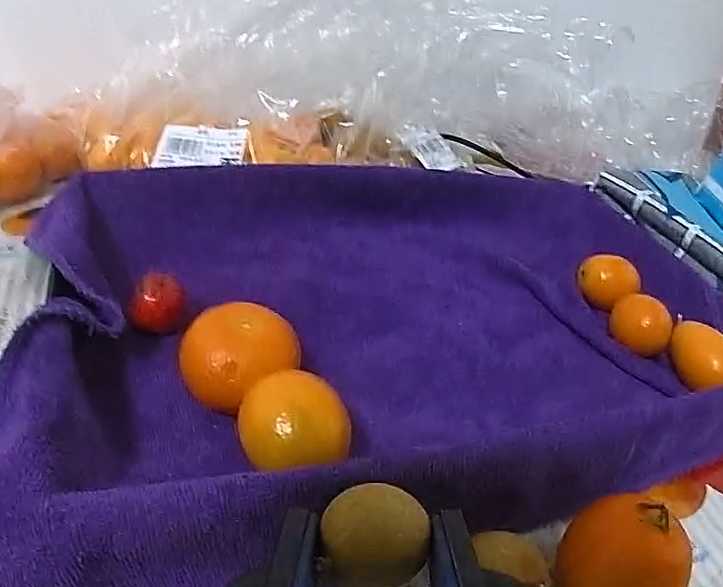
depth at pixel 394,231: 0.33 m.
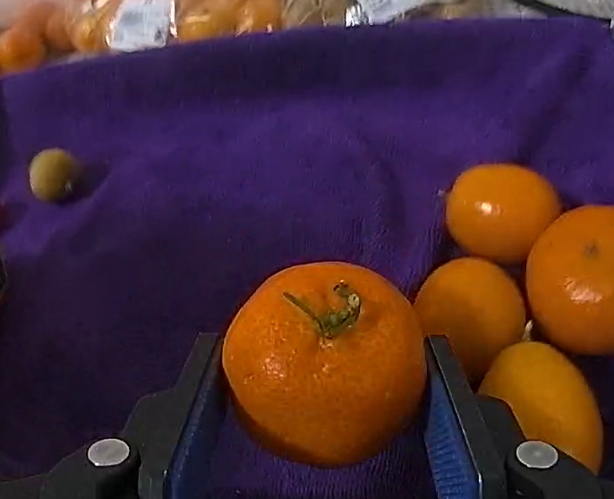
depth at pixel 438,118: 0.22 m.
